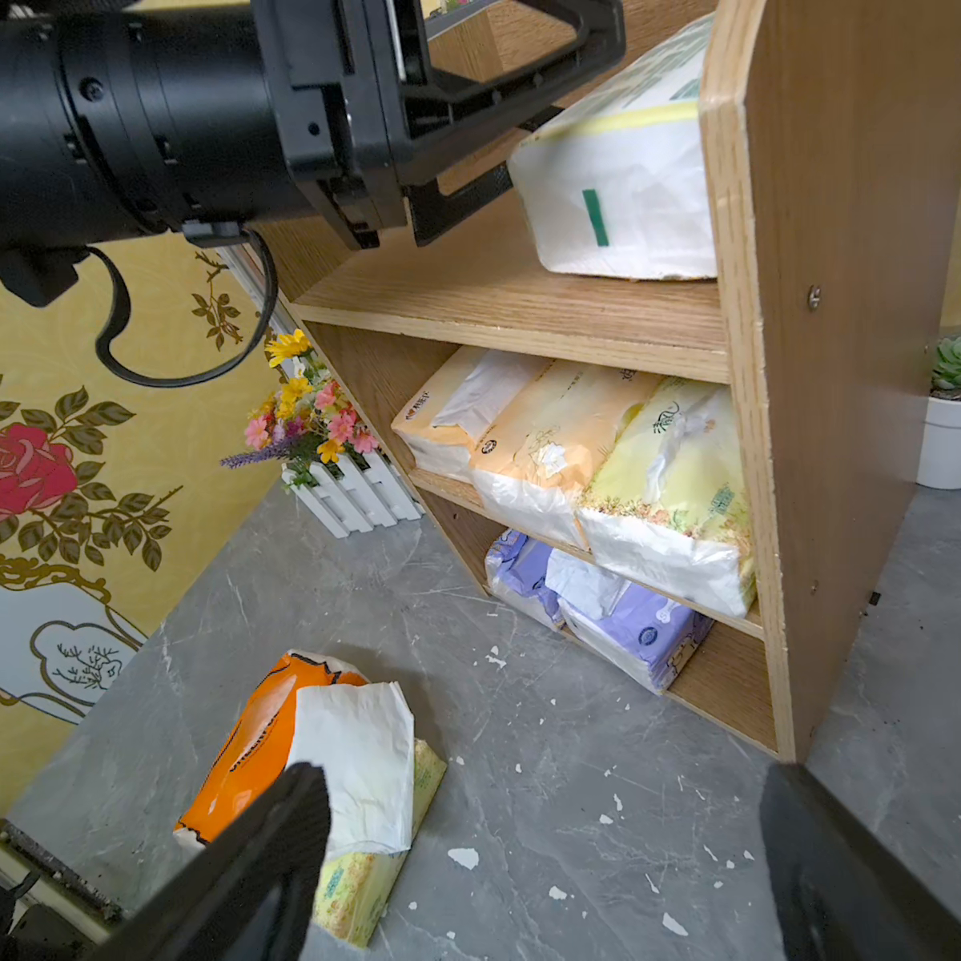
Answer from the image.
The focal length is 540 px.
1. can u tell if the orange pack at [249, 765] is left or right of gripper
Left.
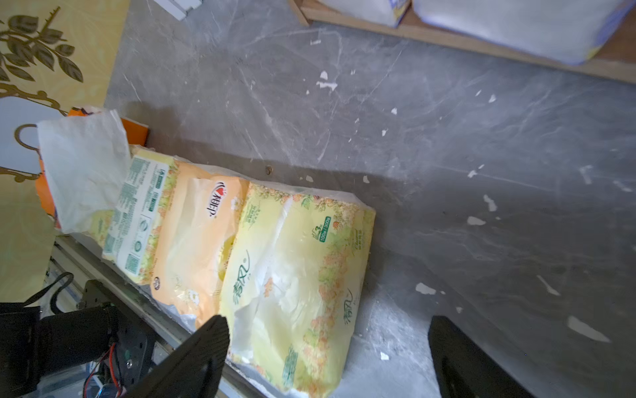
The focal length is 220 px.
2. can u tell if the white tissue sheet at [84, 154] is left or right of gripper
Left.
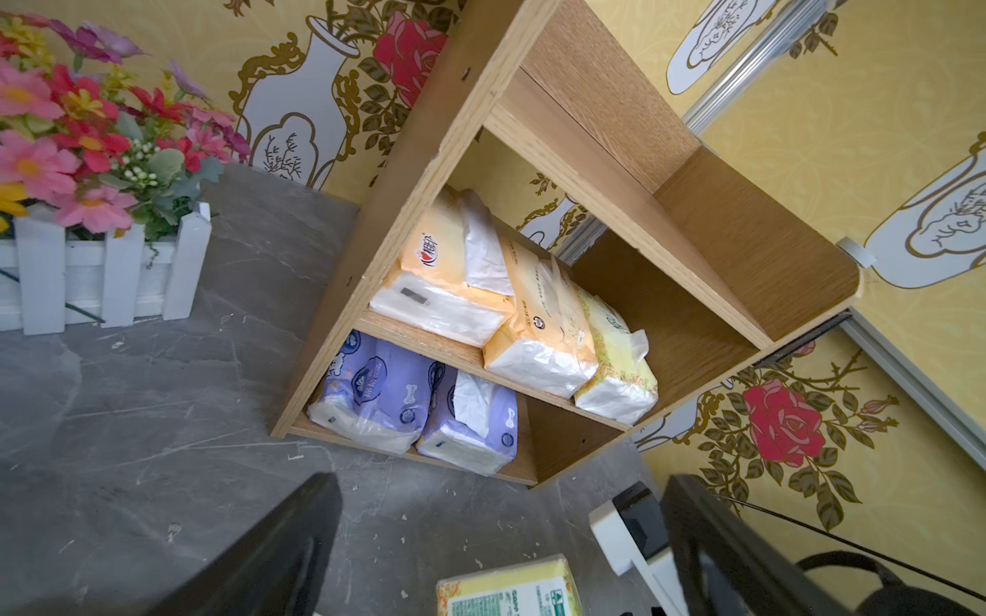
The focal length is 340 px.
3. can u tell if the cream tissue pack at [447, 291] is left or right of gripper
Left.
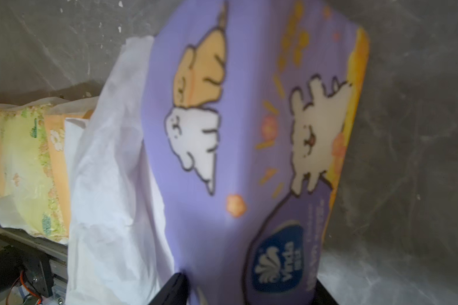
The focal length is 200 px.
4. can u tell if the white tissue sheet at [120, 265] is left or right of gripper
Left.
